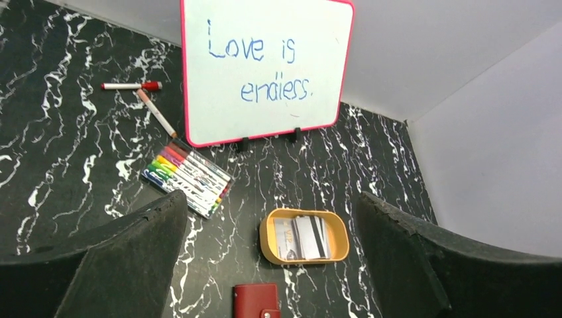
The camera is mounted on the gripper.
**I want to know the distance between the gripper fingertips and the red cover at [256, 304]. A rough figure will do.**
396mm

